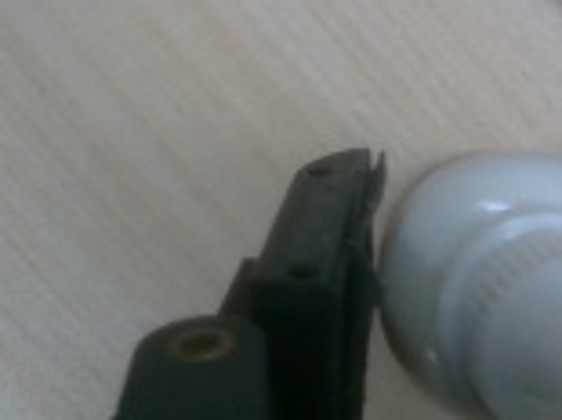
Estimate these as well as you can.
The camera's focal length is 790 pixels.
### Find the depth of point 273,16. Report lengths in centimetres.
About 13.1cm

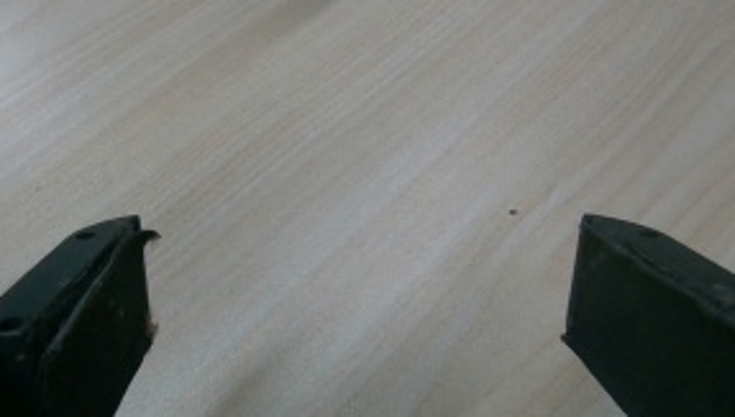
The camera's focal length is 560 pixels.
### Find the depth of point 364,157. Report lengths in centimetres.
About 15.7cm

